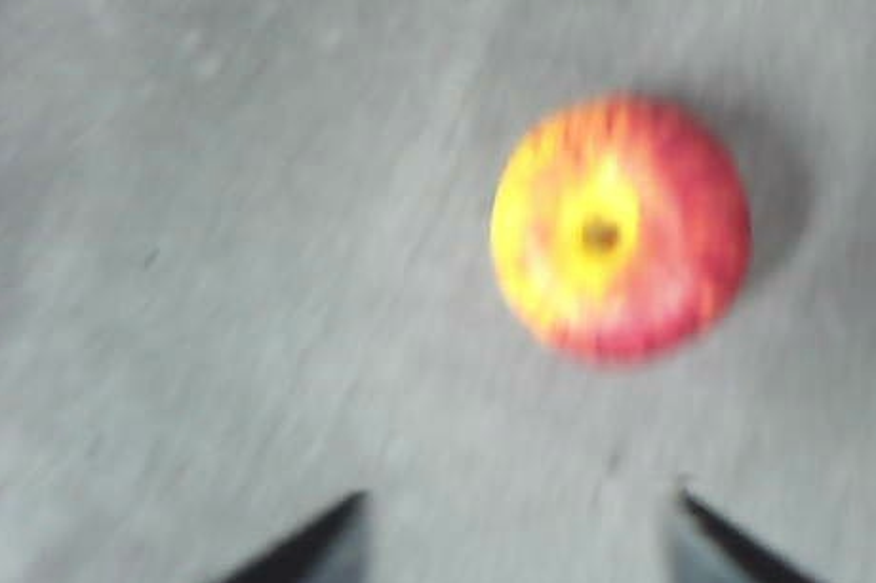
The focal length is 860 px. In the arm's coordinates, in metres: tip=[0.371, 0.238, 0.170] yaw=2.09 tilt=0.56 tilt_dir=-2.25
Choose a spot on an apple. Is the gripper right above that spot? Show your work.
Apple: pixel (621, 220)
Spot straight below the gripper: (625, 493)
Offset right in the image ≈ 0.006 m
Offset up in the image ≈ 0.073 m
Image right, in the arm's axes = (cos(yaw), sin(yaw)) = (cos(2.09), sin(2.09)) = (-0.496, 0.868)
Image up, in the arm's axes = (-sin(yaw), cos(yaw)) = (-0.868, -0.496)
Move = offset right × image right + offset up × image up = 0.006 × (-0.496, 0.868) + 0.073 × (-0.868, -0.496) = (-0.066, -0.031) m
Target = tip + move = (0.371, 0.238) + (-0.066, -0.031) = (0.305, 0.207) m
Length of the move = √((-0.066)² + (-0.031)²) = 0.073 m
Lined up (within 0.02 m)? 0.073 ≥ 0.02, so no
